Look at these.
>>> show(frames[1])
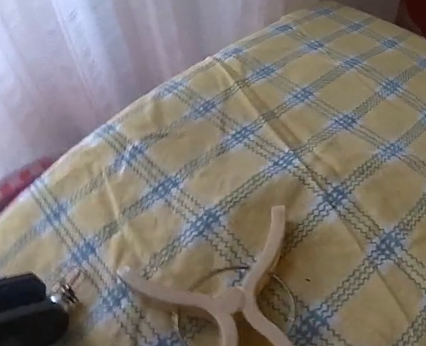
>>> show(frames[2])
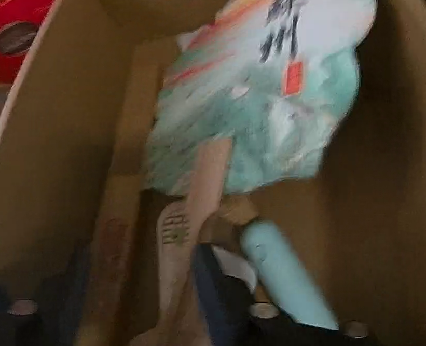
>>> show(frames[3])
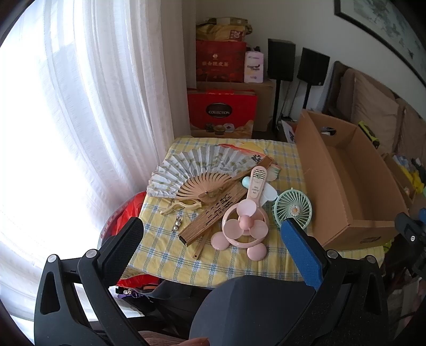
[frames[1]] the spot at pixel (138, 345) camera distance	13 centimeters
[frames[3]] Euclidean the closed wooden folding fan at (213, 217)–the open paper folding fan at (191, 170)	13 centimeters
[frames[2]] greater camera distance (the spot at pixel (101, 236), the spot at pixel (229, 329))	the spot at pixel (101, 236)
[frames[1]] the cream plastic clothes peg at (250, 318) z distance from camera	12 centimeters
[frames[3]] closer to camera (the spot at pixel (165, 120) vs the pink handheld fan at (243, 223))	the pink handheld fan at (243, 223)
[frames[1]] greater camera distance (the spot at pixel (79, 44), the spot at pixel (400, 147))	the spot at pixel (79, 44)
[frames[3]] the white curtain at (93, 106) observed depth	29 centimeters
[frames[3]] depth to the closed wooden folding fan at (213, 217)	29 centimeters
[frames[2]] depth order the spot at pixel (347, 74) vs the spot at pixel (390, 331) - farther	the spot at pixel (390, 331)
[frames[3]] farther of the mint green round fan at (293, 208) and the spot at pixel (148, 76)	the spot at pixel (148, 76)
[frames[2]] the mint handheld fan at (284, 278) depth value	17 centimeters
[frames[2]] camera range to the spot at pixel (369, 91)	21 centimeters
